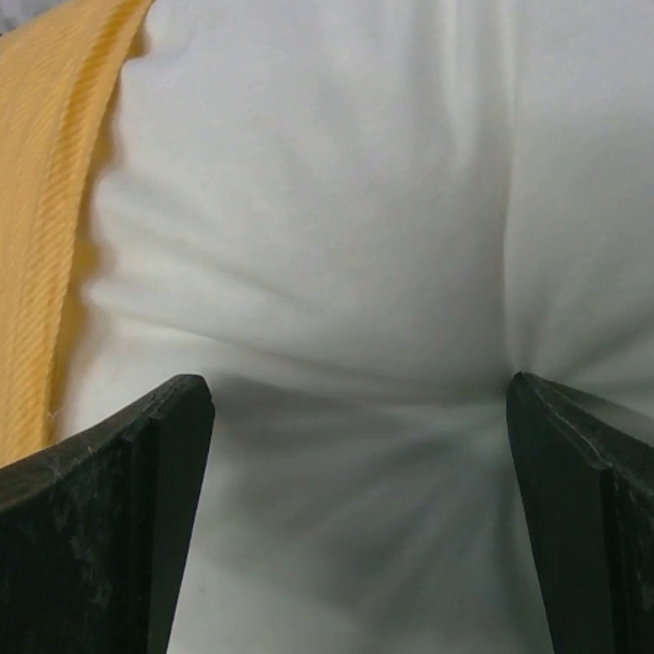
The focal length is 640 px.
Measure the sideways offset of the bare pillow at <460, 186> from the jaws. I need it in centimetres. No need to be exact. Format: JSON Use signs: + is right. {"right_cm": 2}
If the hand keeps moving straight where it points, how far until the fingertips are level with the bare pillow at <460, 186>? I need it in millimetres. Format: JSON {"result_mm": 25}
